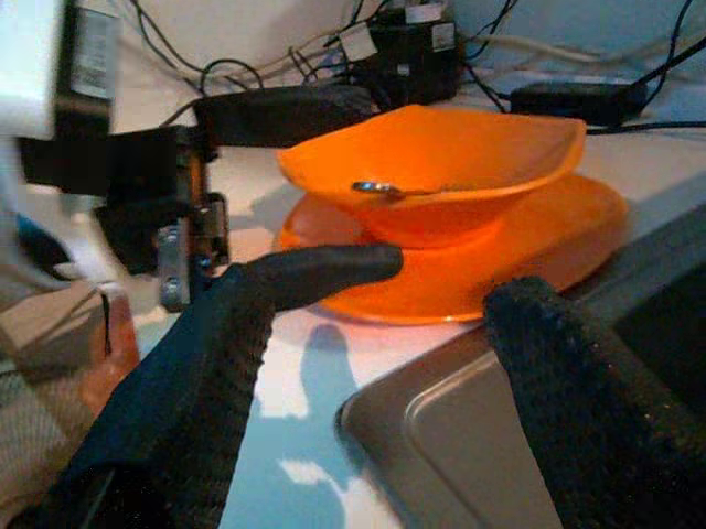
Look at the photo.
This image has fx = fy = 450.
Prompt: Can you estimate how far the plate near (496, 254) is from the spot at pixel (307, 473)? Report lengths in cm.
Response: 17.3

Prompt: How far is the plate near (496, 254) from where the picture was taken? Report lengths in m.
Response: 0.278

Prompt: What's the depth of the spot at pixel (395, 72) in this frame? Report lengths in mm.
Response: 649

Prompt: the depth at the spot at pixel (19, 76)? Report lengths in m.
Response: 0.103

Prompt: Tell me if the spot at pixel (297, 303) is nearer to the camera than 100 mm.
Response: nope

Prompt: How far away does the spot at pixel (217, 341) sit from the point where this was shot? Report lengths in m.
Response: 0.071

